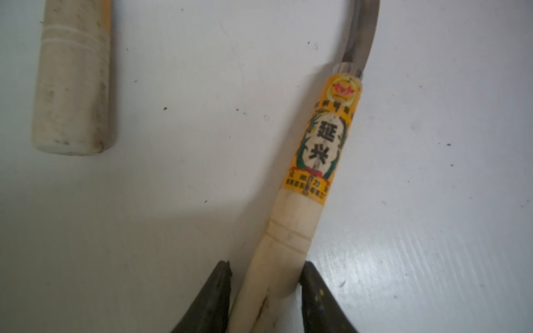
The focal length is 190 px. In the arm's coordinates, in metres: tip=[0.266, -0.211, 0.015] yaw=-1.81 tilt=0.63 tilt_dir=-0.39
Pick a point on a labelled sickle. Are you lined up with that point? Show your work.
Labelled sickle: at (317, 144)
Going straight down, the gripper lands at: (266, 271)
Error right in the image ~ 0.023 m
Error up in the image ~ 0.058 m
Image right, in the arm's axes = (cos(yaw), sin(yaw)) = (cos(-1.81), sin(-1.81)) = (-0.237, -0.972)
Image up, in the arm's axes = (-sin(yaw), cos(yaw)) = (0.972, -0.237)
Move = error right * image right + error up * image up = 0.023 * (-0.237, -0.972) + 0.058 * (0.972, -0.237) = (0.051, -0.036) m
New position = tip + move = (0.266, -0.211) + (0.051, -0.036) = (0.317, -0.247) m
Distance to move = sqrt(0.051**2 + (-0.036)**2) = 0.062 m
Lined up (within 0.02 m)? 0.062 >= 0.02, so no
